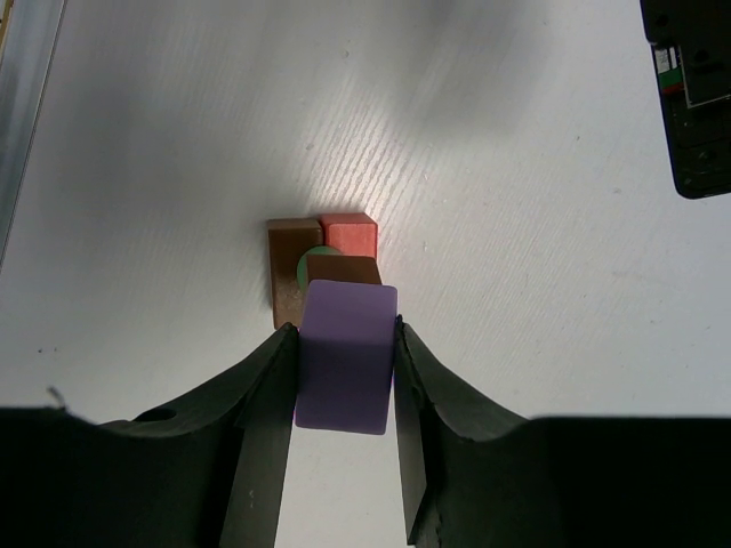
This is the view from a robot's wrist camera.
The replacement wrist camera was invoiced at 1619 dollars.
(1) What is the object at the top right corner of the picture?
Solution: It's a black device or casing, only partly in view, with a bit of green and red showing inside it.
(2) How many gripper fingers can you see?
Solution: Two
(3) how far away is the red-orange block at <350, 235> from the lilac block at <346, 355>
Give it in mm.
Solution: Roughly 124 millimetres.
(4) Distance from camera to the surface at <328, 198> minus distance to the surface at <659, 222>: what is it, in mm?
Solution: Roughly -57 millimetres.
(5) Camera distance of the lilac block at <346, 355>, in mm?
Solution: Roughly 137 millimetres.
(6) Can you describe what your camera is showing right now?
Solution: My two dark gripper fingers are around a purple block, above brown, red and green pieces on a pale surface, with part of a black device at the top right.
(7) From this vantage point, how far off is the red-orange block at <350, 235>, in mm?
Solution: Roughly 252 millimetres.
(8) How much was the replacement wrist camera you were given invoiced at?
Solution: 1619 dollars
